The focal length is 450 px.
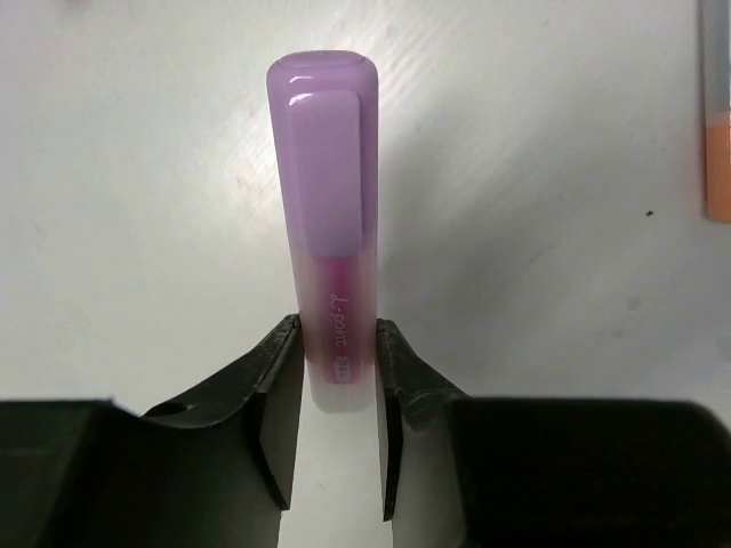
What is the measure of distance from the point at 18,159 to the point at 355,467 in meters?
0.234

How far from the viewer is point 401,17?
0.187 meters

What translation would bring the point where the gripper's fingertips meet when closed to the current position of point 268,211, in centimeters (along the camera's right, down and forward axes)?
(-3.6, -4.8, 6.4)

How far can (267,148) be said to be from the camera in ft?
0.676

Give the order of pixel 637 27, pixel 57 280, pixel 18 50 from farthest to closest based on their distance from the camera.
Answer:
pixel 57 280, pixel 18 50, pixel 637 27

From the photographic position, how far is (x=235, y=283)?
0.224 meters

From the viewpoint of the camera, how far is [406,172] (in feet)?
0.667

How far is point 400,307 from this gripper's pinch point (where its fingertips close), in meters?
0.075

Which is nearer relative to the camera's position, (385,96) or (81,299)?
(385,96)

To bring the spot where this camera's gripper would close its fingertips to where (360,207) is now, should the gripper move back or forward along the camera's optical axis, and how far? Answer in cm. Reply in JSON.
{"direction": "back", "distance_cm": 4.3}

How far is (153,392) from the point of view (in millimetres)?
245

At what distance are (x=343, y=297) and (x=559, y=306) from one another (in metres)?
0.135

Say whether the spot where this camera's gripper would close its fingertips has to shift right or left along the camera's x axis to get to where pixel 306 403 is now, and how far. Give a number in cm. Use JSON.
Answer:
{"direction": "left", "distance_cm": 2.1}

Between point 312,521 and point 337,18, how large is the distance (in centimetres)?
26.1

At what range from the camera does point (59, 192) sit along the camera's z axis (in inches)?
8.69

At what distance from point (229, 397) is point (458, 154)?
157 mm

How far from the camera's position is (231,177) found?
21.1cm

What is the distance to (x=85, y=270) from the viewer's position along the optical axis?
0.230 m

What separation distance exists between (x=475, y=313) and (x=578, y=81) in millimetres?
110

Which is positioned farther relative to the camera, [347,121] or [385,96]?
[385,96]

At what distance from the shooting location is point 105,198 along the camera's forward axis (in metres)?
0.219

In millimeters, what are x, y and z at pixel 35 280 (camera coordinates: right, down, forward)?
(-170, 1, 235)

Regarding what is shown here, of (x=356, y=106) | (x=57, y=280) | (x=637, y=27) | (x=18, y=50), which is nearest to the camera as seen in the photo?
(x=356, y=106)

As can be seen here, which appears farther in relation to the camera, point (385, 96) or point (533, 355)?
point (533, 355)

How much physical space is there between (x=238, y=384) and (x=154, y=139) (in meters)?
0.165

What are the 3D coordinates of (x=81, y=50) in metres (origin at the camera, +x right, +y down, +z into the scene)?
(-0.126, -0.104, 0.202)

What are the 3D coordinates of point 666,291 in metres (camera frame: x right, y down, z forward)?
(0.144, 0.006, 0.207)
